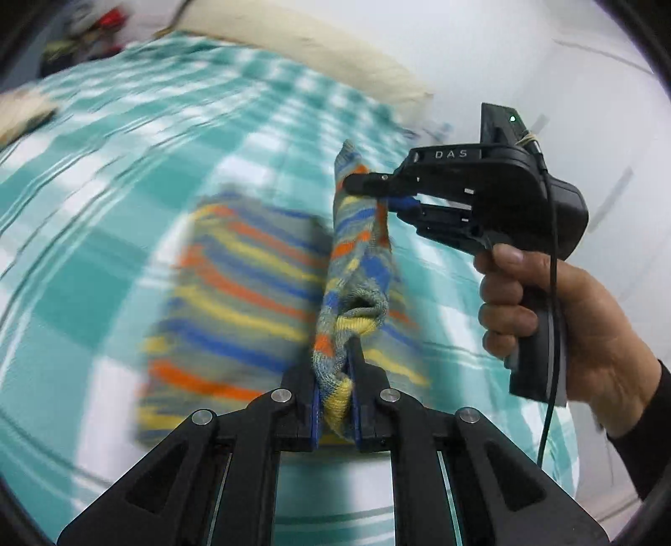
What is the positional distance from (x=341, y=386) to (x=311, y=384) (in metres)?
0.01

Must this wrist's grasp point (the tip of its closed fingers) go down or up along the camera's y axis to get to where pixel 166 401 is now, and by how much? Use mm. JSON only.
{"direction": "down", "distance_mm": 33}

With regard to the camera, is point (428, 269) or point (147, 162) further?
point (428, 269)

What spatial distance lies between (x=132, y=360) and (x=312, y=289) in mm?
158

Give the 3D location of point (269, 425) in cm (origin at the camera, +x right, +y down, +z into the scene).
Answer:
(-1.8, 4.3, 6.5)

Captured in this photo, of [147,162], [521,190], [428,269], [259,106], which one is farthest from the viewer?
[259,106]

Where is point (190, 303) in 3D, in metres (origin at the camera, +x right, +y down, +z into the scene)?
(-0.094, 0.018, 0.152)

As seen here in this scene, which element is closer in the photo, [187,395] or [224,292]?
[187,395]

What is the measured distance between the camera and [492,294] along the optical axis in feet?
0.46

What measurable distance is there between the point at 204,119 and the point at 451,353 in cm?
55.9

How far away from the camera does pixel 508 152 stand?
10.4 cm

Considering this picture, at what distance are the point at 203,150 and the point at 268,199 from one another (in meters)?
0.13

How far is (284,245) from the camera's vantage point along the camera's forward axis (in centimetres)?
24.7

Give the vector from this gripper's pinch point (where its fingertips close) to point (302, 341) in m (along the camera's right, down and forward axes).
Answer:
(-0.022, 0.013, 0.056)

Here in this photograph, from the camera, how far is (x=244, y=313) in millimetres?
174

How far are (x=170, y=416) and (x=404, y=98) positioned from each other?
1.64m

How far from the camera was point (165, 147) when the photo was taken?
0.837ft

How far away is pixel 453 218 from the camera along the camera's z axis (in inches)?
7.63

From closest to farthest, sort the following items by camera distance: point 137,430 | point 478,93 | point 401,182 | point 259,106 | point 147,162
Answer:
point 137,430 < point 401,182 < point 147,162 < point 259,106 < point 478,93

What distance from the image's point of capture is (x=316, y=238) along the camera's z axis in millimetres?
282

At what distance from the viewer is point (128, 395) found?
0.319ft

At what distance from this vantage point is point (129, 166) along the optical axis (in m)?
0.20

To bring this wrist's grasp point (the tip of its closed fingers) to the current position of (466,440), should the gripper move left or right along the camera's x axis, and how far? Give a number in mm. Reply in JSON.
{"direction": "right", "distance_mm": 37}

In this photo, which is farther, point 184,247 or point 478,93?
point 478,93

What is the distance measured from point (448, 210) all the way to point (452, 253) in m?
0.37

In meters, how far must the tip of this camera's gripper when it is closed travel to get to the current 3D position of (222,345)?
0.07

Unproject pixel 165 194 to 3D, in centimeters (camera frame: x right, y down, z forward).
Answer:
(-16.4, -8.1, 20.7)
